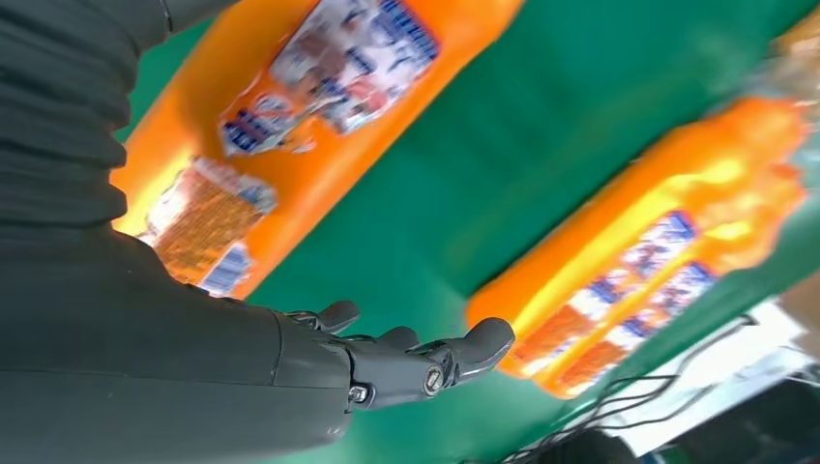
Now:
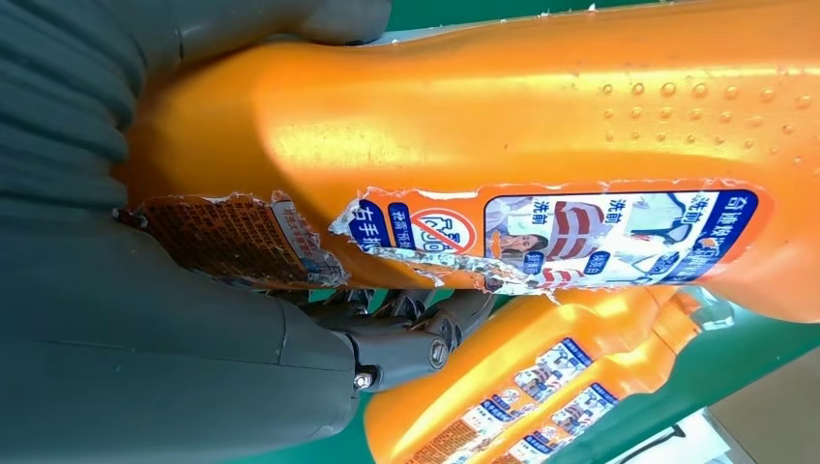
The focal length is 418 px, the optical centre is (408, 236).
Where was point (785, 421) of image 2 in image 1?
out of view
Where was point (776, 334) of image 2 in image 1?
out of view
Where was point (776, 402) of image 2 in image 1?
out of view
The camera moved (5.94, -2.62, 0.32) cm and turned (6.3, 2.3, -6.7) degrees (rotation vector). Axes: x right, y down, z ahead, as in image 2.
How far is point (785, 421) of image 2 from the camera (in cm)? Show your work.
Same point in image 1: out of view, so can't triangulate
Estimated depth ≈ 51.3 cm
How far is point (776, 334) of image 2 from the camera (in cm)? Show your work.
Same point in image 1: out of view, so can't triangulate
Estimated depth ≈ 46.9 cm
